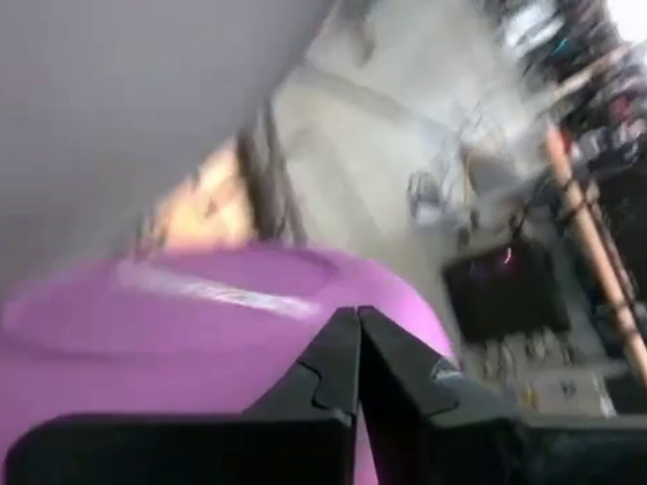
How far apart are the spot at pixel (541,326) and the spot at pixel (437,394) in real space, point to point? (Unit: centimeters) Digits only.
251.4
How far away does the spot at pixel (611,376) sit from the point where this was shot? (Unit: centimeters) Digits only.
216.8
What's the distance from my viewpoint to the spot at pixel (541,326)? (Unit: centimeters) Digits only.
227.8
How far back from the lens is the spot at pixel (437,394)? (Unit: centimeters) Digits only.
6.3
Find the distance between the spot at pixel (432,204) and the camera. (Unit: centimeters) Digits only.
267.0
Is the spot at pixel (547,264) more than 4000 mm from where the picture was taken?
No
